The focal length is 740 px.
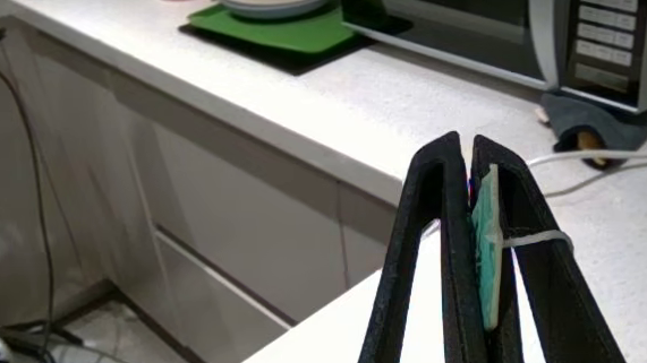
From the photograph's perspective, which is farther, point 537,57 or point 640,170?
point 537,57

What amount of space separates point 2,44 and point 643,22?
4.139 ft

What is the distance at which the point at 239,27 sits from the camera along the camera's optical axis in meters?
1.165

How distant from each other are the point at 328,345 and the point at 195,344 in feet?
3.560

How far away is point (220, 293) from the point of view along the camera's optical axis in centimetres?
137.8

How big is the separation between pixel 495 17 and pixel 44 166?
1187 millimetres

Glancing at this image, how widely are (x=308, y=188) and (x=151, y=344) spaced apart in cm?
96.6

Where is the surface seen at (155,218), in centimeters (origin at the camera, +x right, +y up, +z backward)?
(-32.0, -7.4, -147.0)

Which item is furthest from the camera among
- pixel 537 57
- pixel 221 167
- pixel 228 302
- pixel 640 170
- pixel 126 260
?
pixel 126 260

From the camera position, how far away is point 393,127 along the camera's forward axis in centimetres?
88.6

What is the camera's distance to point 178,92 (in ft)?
3.644

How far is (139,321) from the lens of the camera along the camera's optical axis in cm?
185.5

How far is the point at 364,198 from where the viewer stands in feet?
2.897

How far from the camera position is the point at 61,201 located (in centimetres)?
177.2

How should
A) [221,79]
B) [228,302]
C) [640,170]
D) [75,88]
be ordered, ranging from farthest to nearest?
1. [75,88]
2. [228,302]
3. [221,79]
4. [640,170]

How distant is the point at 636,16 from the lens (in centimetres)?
73.5

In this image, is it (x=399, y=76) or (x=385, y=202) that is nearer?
(x=385, y=202)

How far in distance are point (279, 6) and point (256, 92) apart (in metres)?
0.208

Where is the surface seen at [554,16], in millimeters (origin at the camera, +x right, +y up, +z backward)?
(252, 180, -787)

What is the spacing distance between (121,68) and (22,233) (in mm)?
688

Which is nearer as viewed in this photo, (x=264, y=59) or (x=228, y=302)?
(x=264, y=59)

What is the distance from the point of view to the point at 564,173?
75.4 cm

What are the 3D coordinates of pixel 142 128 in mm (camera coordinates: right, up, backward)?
(-311, 91, -1328)
